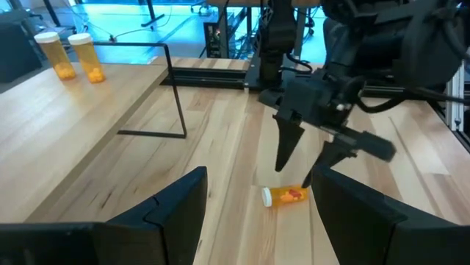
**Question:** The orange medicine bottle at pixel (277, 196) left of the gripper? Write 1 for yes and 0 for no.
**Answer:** 0

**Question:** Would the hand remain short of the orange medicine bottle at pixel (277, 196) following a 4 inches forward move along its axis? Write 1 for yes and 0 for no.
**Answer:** 1

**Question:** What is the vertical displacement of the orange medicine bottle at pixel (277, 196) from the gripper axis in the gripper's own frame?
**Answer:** 5.6 inches down

